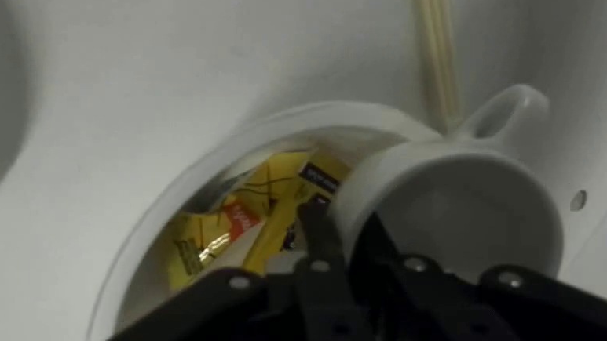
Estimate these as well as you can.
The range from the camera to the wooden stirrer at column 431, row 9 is 24.7 centimetres.
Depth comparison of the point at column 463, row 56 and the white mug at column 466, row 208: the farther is the point at column 463, row 56.
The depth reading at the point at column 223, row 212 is 20.8 centimetres.
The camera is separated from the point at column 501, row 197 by 18.4 centimetres.
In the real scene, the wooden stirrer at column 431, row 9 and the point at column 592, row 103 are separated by 12.8 centimetres, point to point.
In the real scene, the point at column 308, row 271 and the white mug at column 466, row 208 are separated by 8.0 centimetres, point to point.
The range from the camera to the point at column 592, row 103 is 32.4 centimetres.
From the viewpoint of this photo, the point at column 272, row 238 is 21.5 centimetres away.
